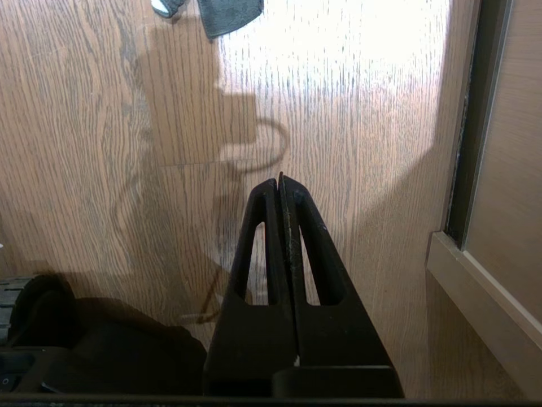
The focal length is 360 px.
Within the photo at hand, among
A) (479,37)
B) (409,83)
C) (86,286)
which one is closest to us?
(479,37)

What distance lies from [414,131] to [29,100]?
47.7 cm

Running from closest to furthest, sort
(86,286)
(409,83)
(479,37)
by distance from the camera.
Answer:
1. (479,37)
2. (409,83)
3. (86,286)

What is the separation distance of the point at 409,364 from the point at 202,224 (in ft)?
1.451

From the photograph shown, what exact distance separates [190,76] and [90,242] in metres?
0.273

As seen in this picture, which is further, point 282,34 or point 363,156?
point 363,156

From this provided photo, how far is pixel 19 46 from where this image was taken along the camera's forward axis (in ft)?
1.281

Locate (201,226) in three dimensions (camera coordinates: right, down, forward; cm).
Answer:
(-9.9, 3.2, 49.7)

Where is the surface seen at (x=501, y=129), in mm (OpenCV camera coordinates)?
(232, -75, 379)

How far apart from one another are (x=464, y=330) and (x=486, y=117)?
1.260 feet

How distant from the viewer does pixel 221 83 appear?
42.5 cm

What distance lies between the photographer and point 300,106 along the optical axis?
1.454ft

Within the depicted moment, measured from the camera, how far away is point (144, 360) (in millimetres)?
467

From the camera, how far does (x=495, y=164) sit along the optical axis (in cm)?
39.1

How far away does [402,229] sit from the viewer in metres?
0.528

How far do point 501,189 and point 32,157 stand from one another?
21.59 inches

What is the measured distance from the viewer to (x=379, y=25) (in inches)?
16.33

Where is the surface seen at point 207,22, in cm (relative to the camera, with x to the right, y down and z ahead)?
(-7.2, -20.1, 39.5)

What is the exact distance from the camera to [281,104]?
1.445 feet

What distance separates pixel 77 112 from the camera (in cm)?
42.4

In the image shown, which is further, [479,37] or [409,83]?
[409,83]

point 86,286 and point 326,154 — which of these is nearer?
point 326,154

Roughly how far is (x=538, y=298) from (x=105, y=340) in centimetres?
48.9
